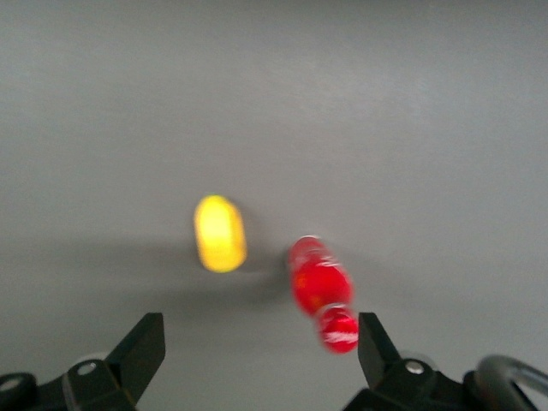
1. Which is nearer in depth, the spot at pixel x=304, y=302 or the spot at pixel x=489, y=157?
The spot at pixel x=304, y=302.
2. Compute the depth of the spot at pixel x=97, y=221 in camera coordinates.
Roughly 36.9 centimeters.
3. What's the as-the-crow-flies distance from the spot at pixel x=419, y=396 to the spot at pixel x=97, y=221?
Roughly 37.4 centimeters.
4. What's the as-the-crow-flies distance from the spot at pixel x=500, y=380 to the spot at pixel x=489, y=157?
Roughly 37.0 centimeters.
